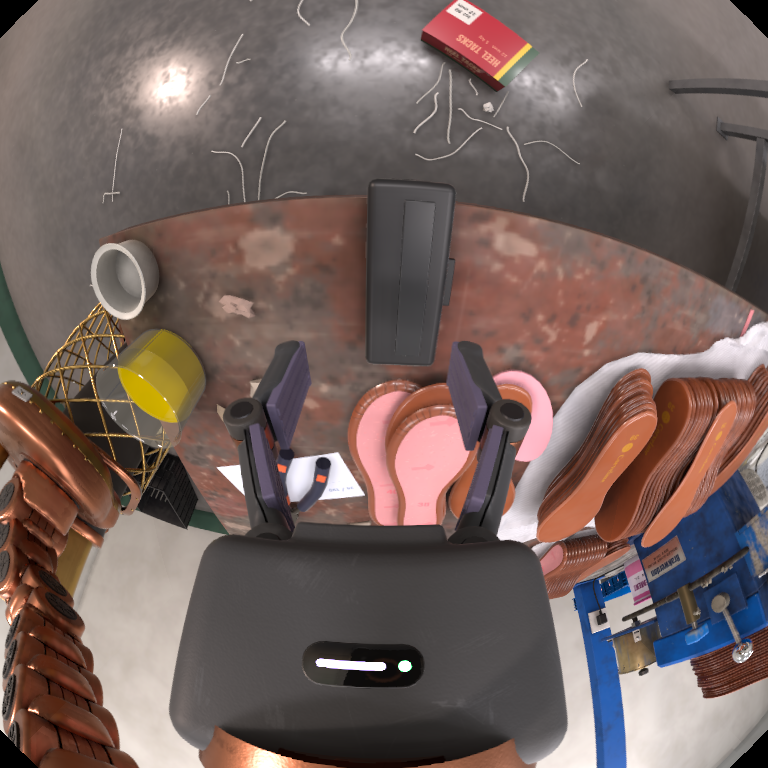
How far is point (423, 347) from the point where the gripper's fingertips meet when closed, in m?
0.066

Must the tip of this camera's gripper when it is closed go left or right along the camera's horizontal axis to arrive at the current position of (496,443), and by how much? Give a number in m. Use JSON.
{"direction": "right", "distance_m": 0.037}

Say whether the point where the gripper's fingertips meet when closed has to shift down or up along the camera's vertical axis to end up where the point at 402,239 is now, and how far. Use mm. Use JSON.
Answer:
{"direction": "up", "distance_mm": 71}

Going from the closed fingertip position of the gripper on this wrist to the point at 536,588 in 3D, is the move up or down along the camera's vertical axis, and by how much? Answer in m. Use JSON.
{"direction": "down", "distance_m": 0.041}

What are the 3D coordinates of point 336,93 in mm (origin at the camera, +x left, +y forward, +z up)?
(128, 571, 781)

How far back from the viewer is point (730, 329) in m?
0.189

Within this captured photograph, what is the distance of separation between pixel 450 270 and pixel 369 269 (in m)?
0.046

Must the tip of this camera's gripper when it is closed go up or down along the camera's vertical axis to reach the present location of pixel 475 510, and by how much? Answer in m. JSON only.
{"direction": "down", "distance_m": 0.038}

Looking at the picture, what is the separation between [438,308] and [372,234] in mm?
57

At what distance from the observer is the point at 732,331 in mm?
190

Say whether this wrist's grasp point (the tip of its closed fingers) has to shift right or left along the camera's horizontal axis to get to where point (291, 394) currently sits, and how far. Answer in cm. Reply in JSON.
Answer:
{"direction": "left", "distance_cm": 3.4}

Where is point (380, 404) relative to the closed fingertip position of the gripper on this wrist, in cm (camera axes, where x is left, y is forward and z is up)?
(0.0, 11.7, -2.1)

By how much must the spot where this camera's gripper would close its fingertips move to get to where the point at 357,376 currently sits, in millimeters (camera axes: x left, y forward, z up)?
(18, 107, 2)

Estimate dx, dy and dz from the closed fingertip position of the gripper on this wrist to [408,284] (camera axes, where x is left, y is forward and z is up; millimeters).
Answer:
(-16, 29, 51)

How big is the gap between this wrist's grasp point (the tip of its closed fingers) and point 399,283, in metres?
0.060

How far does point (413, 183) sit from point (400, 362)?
110mm

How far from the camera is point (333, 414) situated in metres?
0.270

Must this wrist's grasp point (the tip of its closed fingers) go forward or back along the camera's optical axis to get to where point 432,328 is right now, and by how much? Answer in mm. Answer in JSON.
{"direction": "forward", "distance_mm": 48}

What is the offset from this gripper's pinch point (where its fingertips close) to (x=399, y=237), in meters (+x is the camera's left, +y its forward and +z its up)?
(-0.011, 0.014, 0.073)

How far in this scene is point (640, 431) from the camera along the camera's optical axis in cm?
20.6
